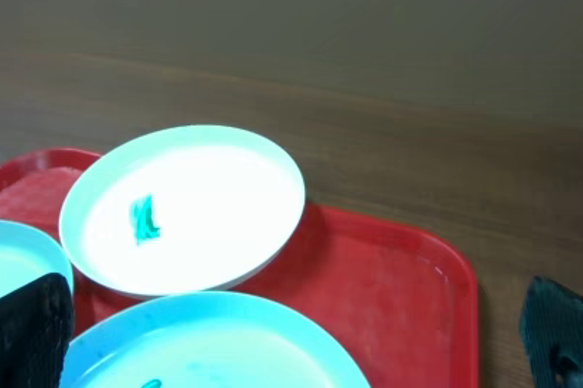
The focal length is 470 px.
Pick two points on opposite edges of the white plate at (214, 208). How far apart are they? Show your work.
Physical size ≈ 18.2 cm
Edge pixels: (60, 225), (305, 194)
Apparent size = √((305 - 60)² + (225 - 194)²) = 247 px
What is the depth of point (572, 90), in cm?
55.2
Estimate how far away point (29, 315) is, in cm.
8.0
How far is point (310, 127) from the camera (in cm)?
54.6
